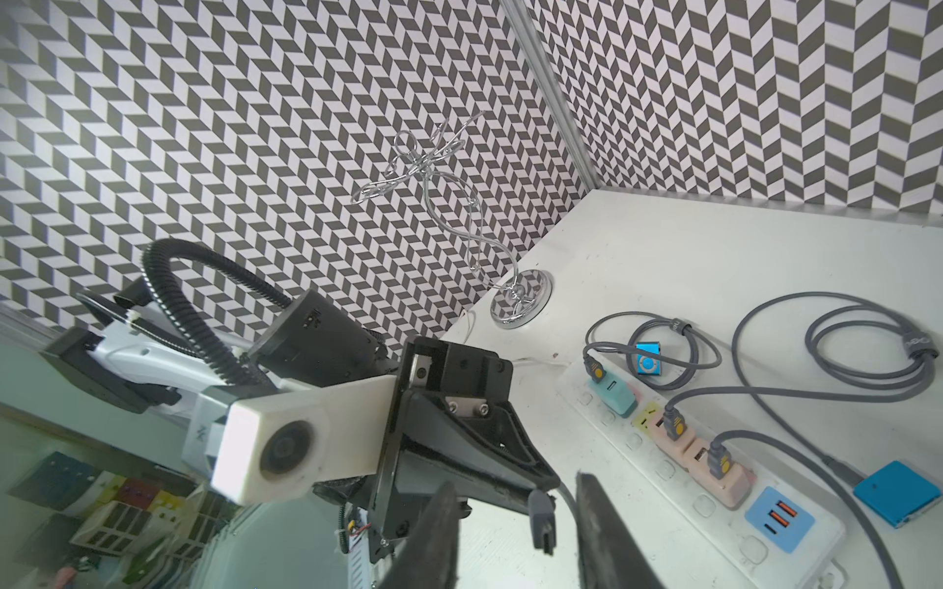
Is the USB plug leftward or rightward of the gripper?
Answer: Right.
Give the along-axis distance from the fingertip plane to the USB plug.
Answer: ~1.0 cm.
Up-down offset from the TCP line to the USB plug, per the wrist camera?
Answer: 2.2 cm down.
